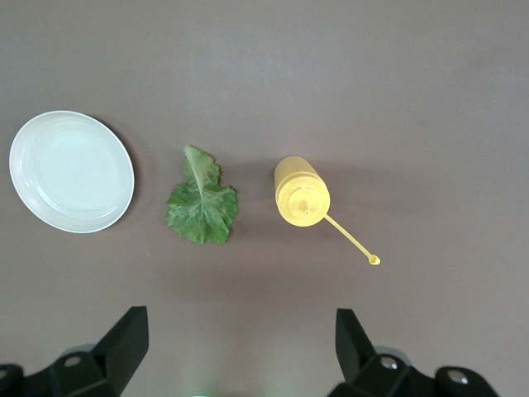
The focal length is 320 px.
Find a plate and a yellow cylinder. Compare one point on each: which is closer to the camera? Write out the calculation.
Plate: pixel (70, 167), depth ≈ 52.5 cm
Yellow cylinder: pixel (302, 193), depth ≈ 36.3 cm
Depths: 36.3 < 52.5
Closer: yellow cylinder
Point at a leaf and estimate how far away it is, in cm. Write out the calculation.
Position in the image: (202, 210)
Edges: (190, 240), (216, 164)
Size in the image = √((216 - 190)² + (240 - 164)²) = 80 px
Physical size ≈ 14.1 cm
Distance from the camera = focal length × physical size / size in the image = 320 × 14.1 / 80 = 56.4 cm
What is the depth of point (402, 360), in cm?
10.6
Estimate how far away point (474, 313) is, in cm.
59.6
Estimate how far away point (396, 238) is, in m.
0.558
